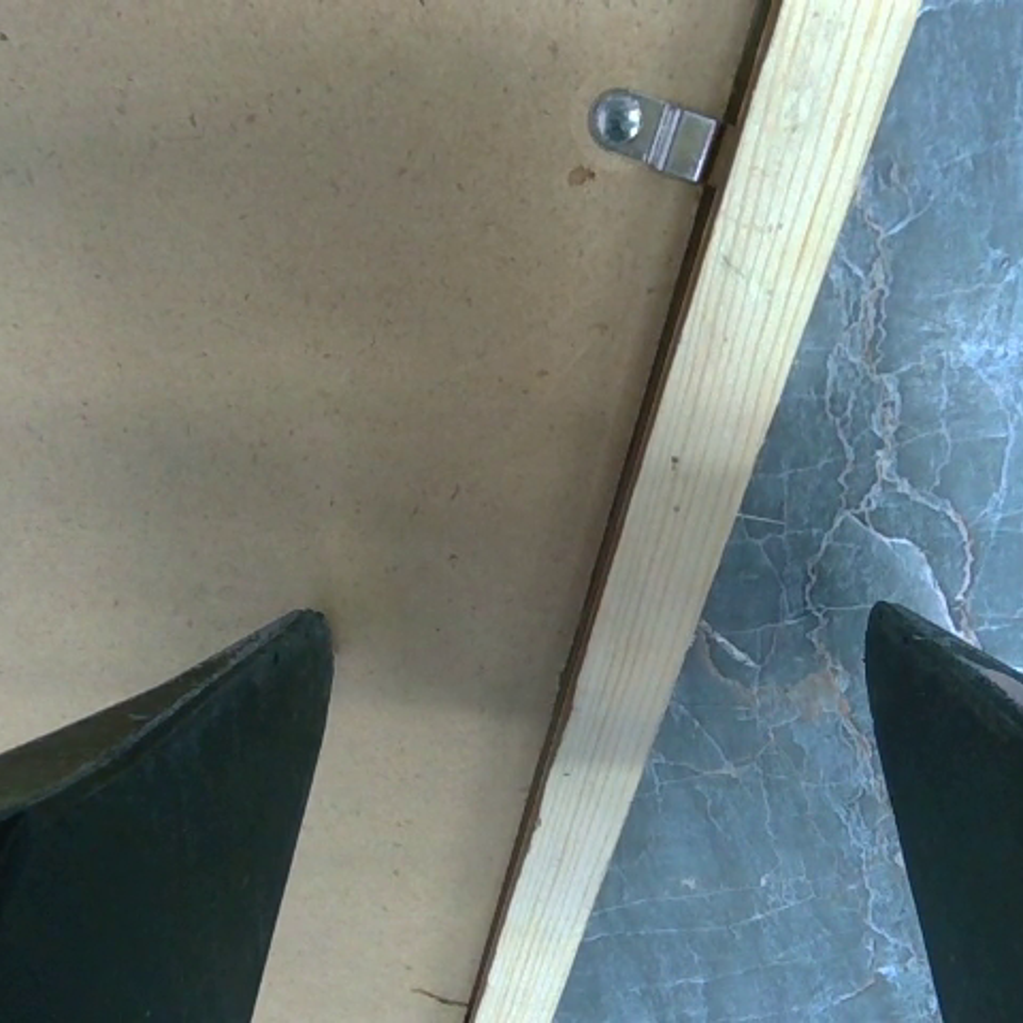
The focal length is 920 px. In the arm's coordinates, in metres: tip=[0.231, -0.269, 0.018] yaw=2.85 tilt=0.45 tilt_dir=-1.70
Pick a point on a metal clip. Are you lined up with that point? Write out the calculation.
Metal clip: at (657, 133)
Going straight down, the gripper lands at: (594, 629)
Gap right in the image ≈ 0.009 m
Gap up in the image ≈ 0.075 m
Image right, in the arm's axes = (cos(yaw), sin(yaw)) = (cos(2.85), sin(2.85)) = (-0.958, 0.287)
Image up, in the arm's axes = (-sin(yaw), cos(yaw)) = (-0.287, -0.958)
Move = gap right · image right + gap up · image up = 0.009 · (-0.958, 0.287) + 0.075 · (-0.287, -0.958) = (-0.030, -0.069) m
New position = tip + move = (0.231, -0.269) + (-0.030, -0.069) = (0.201, -0.338) m
Distance to move = √((-0.030)² + (-0.069)²) = 0.075 m
Lined up (within 0.02 m)? 0.075 ≥ 0.02, so no
